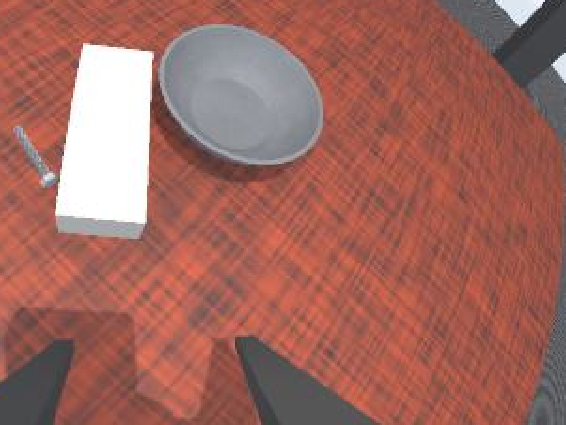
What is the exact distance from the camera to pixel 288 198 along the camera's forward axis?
0.865 feet

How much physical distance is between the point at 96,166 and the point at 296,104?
0.481 feet

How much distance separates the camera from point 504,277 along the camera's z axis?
34.8 centimetres

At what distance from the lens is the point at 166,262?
0.21 metres

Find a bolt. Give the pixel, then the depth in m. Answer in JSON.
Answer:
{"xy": [36, 158], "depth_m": 0.190}

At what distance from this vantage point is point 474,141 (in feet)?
1.31

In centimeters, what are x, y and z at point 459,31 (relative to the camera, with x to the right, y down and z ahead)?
(27.2, -24.5, 50.7)

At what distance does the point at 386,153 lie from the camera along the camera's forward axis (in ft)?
1.06

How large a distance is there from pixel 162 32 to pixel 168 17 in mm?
19

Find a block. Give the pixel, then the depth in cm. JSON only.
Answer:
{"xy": [108, 145], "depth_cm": 19.1}

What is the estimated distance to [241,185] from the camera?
25.1 centimetres

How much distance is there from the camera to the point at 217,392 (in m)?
0.20

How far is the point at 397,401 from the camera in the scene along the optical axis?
250mm

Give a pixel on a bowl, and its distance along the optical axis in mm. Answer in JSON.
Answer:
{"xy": [241, 94], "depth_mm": 274}

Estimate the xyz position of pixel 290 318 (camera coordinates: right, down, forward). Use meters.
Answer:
(0.006, 0.063, 0.235)
